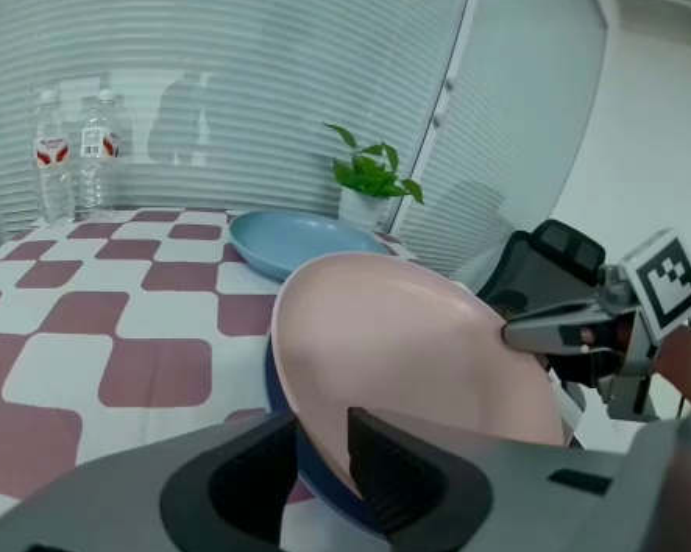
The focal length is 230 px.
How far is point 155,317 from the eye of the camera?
172 millimetres

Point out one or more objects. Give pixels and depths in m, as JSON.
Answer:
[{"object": "large pink plate", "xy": [420, 345], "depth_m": 0.192}, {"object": "light blue plate", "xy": [292, 237], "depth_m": 0.411}]

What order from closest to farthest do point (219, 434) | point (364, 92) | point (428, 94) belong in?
point (219, 434) < point (364, 92) < point (428, 94)

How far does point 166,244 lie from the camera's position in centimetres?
28.5

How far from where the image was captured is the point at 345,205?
497 millimetres

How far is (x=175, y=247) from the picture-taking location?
0.284m

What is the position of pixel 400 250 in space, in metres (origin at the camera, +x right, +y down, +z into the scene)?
(0.126, -0.060, 0.543)

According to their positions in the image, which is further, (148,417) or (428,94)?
(428,94)

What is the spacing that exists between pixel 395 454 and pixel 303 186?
57.3 cm

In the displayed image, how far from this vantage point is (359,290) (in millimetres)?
208

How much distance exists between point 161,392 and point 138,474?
0.374 ft

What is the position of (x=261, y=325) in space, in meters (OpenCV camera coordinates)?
(-0.080, 0.046, 0.210)

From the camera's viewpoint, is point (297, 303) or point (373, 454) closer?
point (373, 454)

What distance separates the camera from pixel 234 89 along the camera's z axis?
37.5 centimetres

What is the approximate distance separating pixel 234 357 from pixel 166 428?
0.074 meters

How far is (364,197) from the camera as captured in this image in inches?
18.37

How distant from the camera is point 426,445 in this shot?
0.063 meters
